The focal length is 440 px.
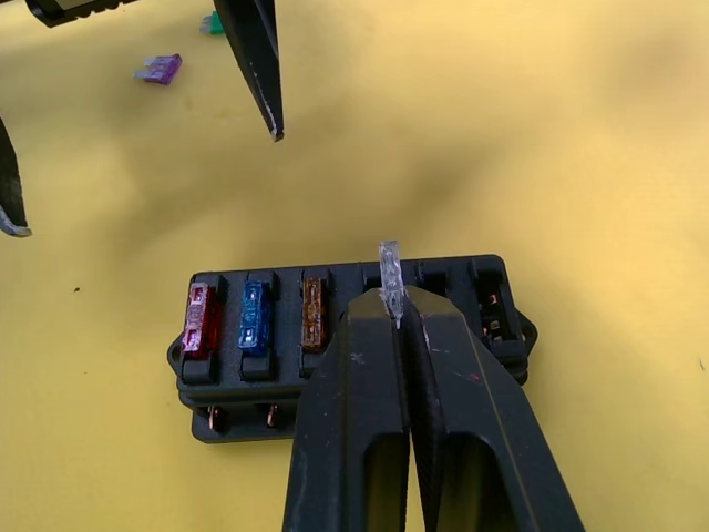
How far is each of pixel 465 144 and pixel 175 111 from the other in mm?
133

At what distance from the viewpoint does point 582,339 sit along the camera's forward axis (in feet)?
0.444

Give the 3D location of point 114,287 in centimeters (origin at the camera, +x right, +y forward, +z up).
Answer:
(-8.6, 15.6, -0.9)

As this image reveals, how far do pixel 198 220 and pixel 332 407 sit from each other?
0.127 m

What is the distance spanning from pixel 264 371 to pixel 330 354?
4.5 centimetres

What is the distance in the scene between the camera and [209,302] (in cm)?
11.8

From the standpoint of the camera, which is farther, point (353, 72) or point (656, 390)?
point (353, 72)

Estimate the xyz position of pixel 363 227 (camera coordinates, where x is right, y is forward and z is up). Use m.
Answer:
(0.004, 0.162, 0.013)

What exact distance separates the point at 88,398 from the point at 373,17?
21.8 centimetres

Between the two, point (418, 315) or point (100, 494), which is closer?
point (418, 315)

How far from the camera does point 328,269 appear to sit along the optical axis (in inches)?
4.90

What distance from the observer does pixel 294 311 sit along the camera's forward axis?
121 mm

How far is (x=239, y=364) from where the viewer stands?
11.3 cm

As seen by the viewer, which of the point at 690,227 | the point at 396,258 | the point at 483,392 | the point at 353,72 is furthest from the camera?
the point at 353,72

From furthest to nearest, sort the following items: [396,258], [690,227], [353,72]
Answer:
[353,72]
[690,227]
[396,258]

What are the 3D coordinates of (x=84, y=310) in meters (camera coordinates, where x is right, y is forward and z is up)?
(-0.095, 0.152, -0.017)

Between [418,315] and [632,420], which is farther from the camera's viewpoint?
[632,420]

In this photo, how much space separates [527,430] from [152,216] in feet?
0.516

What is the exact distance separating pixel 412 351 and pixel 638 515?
8.8 centimetres

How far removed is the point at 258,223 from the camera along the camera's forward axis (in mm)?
166

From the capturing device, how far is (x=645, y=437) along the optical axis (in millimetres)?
121

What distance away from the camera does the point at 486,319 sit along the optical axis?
118mm

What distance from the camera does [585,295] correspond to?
0.143 m
